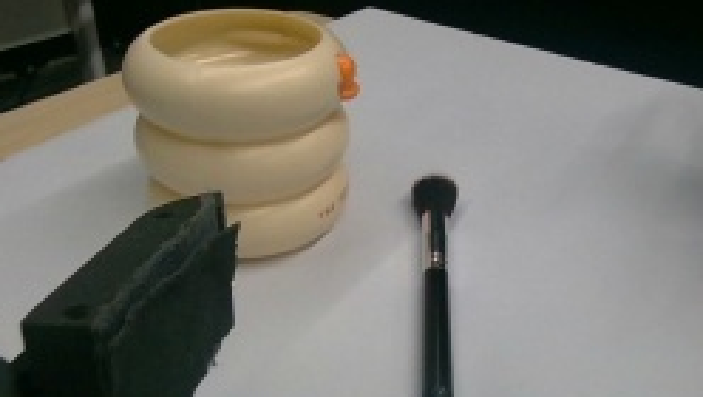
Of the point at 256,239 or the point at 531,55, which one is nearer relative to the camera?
the point at 256,239

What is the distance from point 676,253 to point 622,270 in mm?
39

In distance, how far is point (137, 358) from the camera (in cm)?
6.6

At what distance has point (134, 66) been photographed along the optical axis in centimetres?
27.2

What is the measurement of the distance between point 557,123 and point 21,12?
1.672 m

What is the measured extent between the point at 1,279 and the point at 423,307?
0.194 meters

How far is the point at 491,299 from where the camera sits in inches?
11.45

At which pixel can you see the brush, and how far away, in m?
[432, 273], 0.288 m

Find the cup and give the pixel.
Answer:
(239, 131)

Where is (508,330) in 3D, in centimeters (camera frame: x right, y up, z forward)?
(7.2, -6.0, 27.4)

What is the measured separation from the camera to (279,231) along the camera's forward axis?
29.8cm

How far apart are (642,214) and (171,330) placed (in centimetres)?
33.8

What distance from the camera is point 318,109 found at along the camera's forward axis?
0.912 ft

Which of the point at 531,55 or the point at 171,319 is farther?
the point at 531,55

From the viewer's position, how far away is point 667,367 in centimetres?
25.6

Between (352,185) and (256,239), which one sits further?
(352,185)

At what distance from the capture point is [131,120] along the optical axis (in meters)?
0.430

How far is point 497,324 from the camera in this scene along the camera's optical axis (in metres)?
0.277

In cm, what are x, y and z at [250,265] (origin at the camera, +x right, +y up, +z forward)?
(-4.8, -3.3, 31.0)
